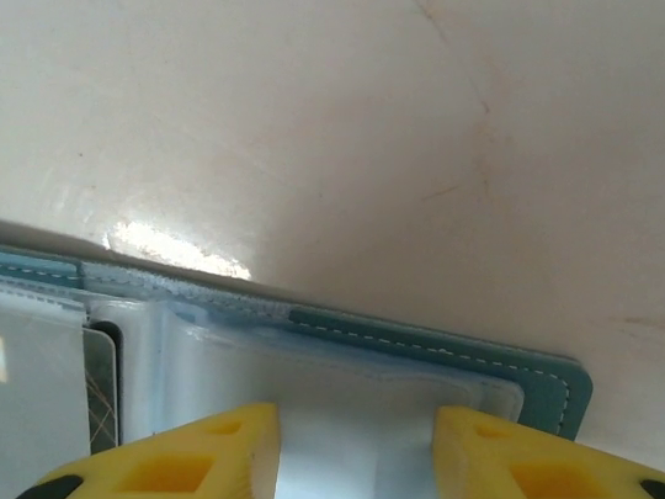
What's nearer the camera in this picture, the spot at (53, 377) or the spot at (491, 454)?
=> the spot at (491, 454)
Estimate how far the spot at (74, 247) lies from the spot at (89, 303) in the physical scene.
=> 0.013 meters
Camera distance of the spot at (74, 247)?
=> 0.100 meters
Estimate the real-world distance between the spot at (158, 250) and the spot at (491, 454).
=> 0.070 meters
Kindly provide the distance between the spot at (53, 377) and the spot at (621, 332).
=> 0.112 meters
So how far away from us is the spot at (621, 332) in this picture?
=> 0.085 meters
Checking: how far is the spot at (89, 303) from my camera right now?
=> 0.096 meters
